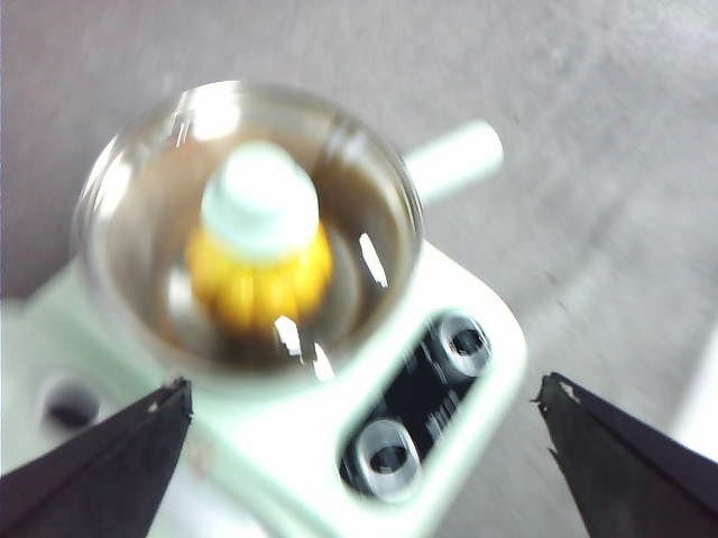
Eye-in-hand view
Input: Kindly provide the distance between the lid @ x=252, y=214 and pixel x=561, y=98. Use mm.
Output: 396
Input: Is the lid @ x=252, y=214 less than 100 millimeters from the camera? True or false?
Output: false
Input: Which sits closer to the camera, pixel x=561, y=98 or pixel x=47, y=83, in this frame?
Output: pixel x=47, y=83
